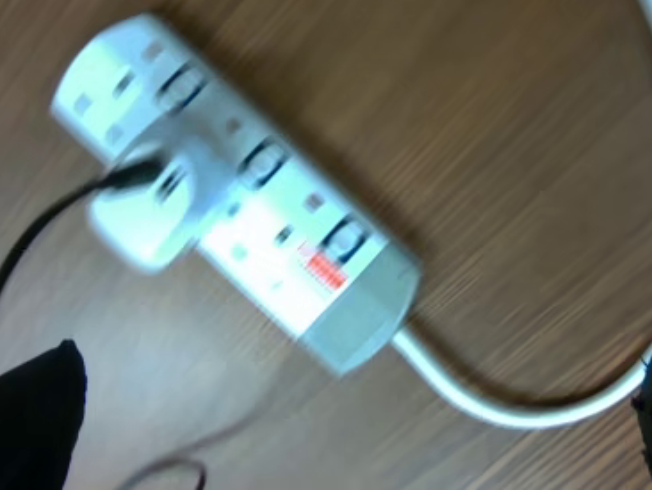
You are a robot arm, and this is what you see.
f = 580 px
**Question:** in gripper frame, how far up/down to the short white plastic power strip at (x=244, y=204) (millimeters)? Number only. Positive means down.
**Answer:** 62

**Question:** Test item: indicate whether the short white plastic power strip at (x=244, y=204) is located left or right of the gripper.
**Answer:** left

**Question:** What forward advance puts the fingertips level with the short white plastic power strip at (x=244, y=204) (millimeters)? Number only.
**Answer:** 176

